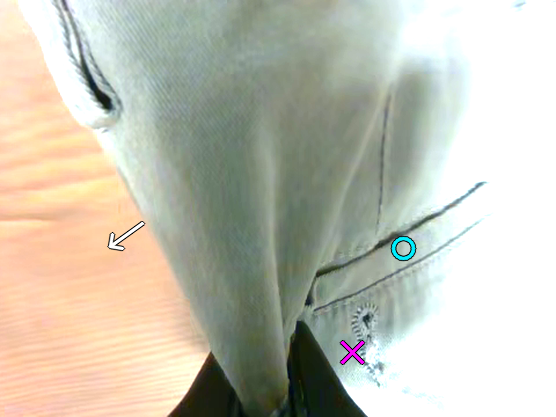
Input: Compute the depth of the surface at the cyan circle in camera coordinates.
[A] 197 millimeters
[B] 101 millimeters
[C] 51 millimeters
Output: [A] 197 millimeters
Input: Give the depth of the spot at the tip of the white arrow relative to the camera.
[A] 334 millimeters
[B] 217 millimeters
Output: [B] 217 millimeters
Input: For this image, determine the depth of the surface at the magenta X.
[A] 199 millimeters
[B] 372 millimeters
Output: [A] 199 millimeters
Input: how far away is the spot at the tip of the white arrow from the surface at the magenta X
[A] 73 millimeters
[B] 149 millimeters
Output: [B] 149 millimeters
